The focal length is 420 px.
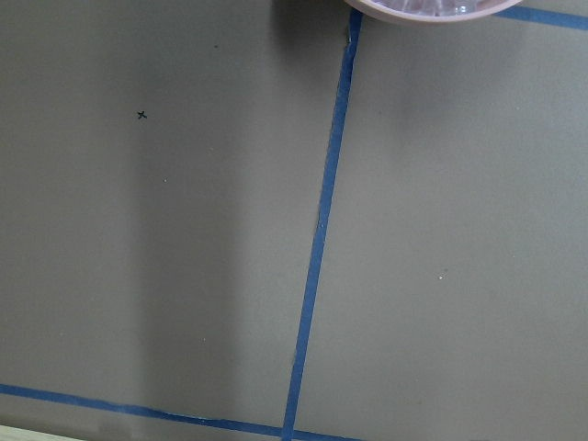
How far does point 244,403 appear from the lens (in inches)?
15.93

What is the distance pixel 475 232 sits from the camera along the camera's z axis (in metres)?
0.374

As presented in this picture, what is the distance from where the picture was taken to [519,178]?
365mm

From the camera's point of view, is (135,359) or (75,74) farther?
(135,359)

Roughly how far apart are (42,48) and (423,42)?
0.317 m

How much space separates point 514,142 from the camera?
360 millimetres

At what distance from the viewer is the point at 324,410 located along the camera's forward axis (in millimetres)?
404

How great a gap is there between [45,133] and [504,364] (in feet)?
1.512

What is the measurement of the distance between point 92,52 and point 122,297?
8.44 inches

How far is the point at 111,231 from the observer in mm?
381

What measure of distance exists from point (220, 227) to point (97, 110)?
0.144 m

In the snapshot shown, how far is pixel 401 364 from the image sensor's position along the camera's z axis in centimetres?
39.5

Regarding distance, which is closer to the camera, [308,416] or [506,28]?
[506,28]

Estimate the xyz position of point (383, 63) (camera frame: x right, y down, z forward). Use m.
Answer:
(0.073, -0.128, 0.351)

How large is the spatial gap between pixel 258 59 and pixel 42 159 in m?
0.208

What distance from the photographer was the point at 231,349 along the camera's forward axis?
0.396 m

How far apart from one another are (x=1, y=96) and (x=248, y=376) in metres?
0.330

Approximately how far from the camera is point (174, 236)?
14.97 inches

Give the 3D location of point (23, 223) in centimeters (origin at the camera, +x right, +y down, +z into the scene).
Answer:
(-24.4, 0.4, 38.1)

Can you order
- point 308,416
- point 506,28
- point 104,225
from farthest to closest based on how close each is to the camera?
point 308,416 → point 104,225 → point 506,28

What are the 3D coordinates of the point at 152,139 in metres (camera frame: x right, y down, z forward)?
(-0.123, -0.069, 0.366)

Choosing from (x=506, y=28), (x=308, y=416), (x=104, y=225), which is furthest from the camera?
(x=308, y=416)

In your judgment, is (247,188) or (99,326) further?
(99,326)
